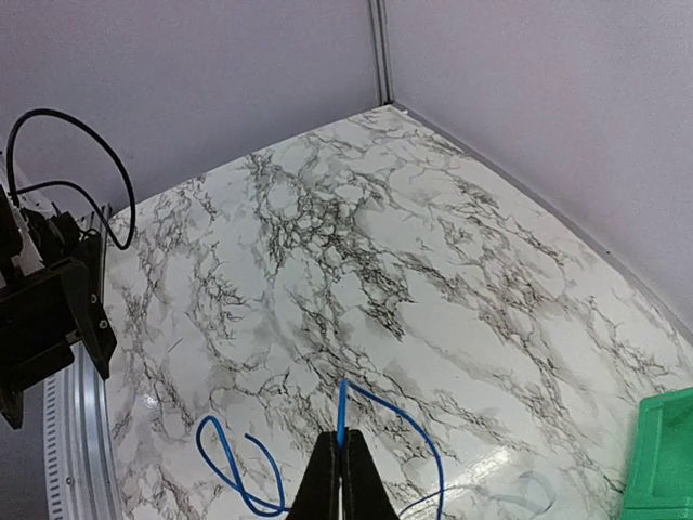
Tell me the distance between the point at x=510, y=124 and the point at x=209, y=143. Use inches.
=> 24.7 inches
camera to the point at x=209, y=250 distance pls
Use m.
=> 0.579 metres
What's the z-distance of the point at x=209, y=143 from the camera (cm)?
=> 79.0 centimetres
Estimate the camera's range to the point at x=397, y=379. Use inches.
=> 15.2 inches
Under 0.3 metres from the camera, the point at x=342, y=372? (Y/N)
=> N
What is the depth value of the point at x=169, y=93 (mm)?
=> 676 millimetres
